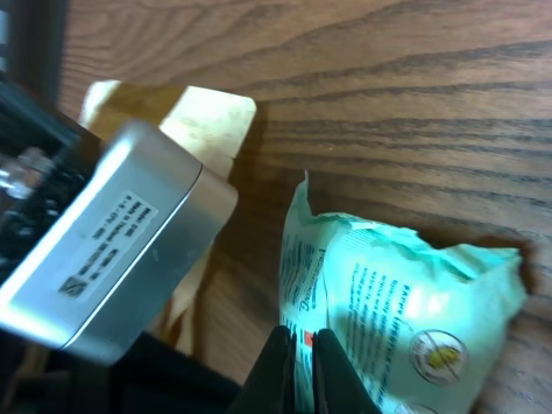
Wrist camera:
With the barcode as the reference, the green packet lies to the right in the picture.
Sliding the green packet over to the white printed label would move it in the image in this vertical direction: up.
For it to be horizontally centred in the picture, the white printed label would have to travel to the right.
